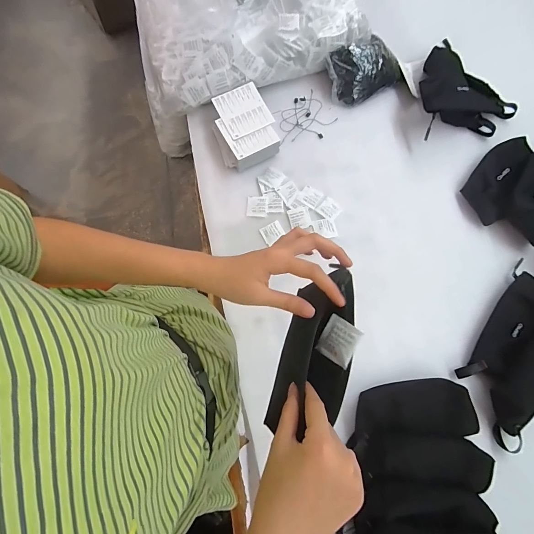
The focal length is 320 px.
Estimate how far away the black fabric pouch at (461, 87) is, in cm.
64.8
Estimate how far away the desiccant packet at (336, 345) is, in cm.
32.9
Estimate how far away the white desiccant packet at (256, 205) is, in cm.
61.3
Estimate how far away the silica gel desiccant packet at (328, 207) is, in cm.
61.3
